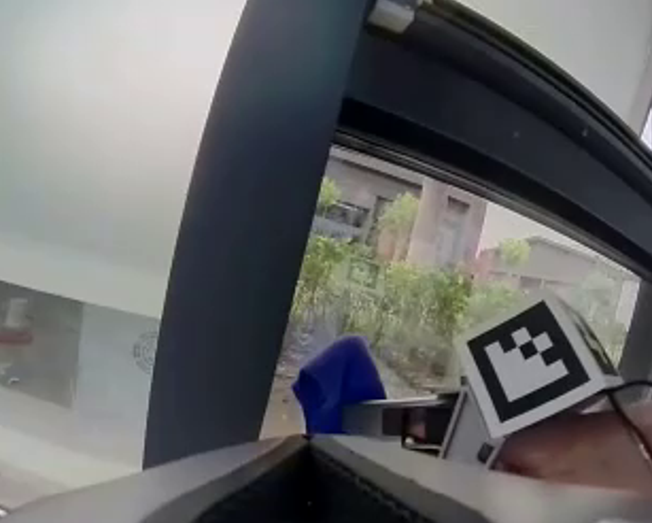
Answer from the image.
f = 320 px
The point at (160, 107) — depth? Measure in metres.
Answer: About 0.263 m from the camera.
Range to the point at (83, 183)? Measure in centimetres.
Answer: Close to 25.7 cm.
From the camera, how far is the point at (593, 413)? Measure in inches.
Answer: Maybe 5.9 in.
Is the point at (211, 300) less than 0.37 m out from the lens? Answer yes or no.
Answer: yes
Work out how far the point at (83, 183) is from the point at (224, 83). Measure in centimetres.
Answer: Close to 18.9 cm.
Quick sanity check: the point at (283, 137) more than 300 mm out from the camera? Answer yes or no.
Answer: no
